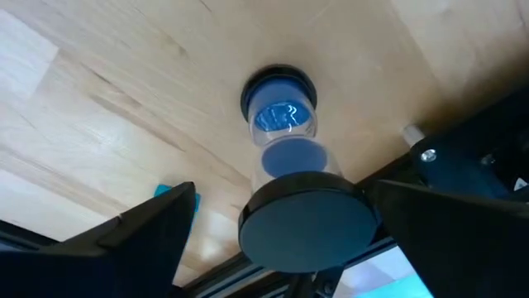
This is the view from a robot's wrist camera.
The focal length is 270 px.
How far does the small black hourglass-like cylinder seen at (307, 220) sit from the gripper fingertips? 2.5 centimeters
